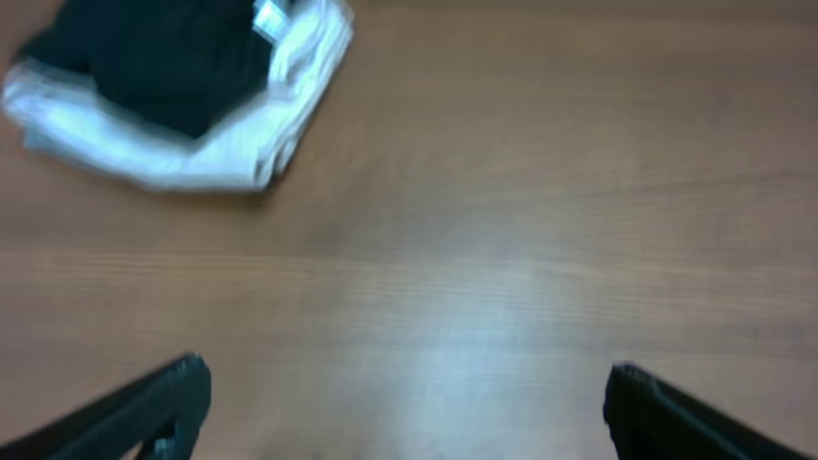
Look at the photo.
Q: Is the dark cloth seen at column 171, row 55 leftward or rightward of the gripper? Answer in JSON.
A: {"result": "left"}
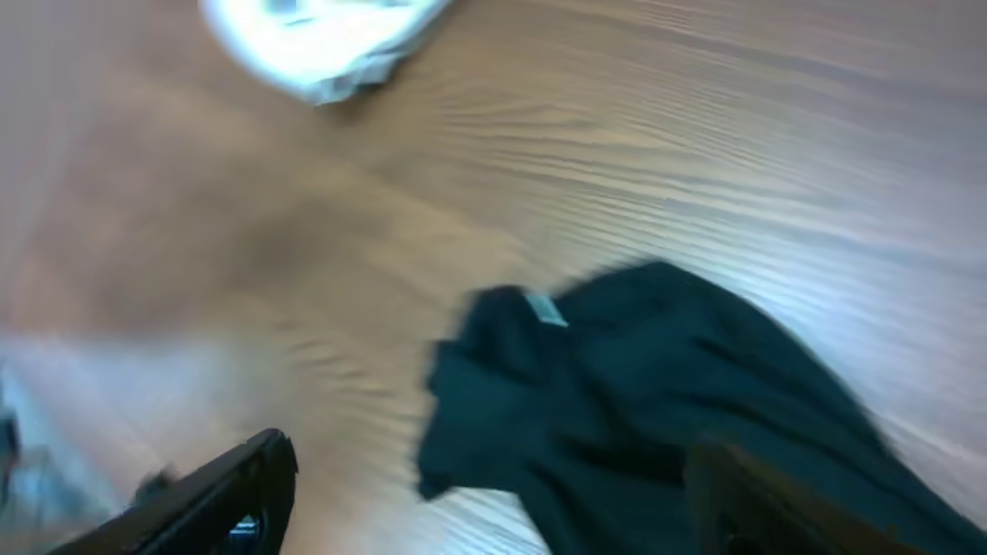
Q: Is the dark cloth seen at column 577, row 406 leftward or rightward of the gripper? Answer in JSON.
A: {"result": "right"}
